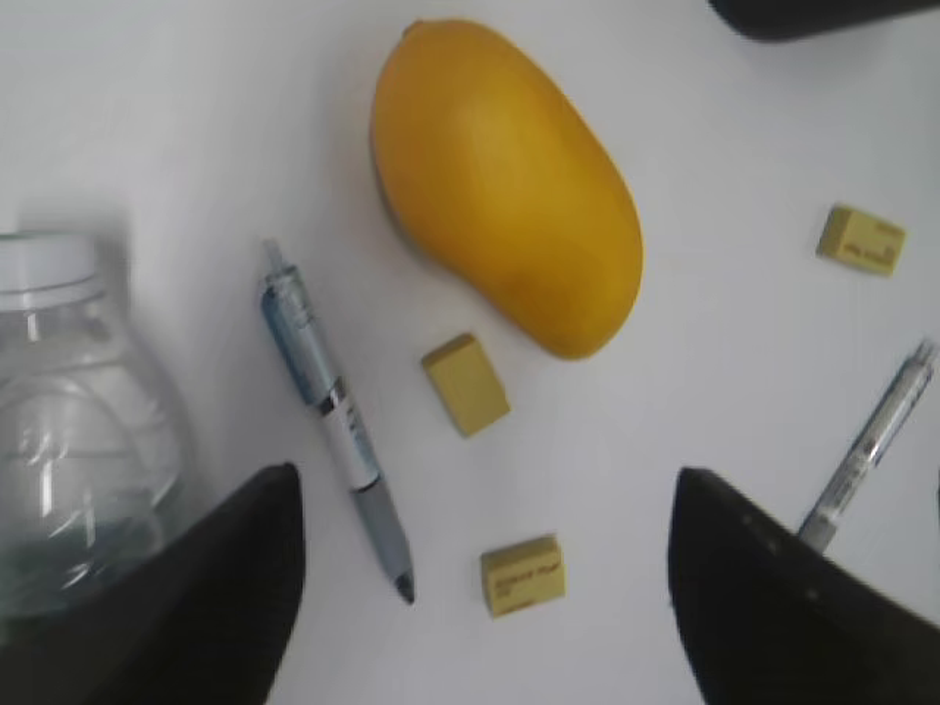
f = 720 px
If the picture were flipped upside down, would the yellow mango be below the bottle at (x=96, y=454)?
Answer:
Yes.
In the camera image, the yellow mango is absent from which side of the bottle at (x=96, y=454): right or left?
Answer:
Left.
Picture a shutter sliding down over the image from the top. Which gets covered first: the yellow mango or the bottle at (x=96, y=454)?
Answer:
The yellow mango.
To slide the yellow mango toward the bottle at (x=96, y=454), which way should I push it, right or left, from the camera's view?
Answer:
Left.
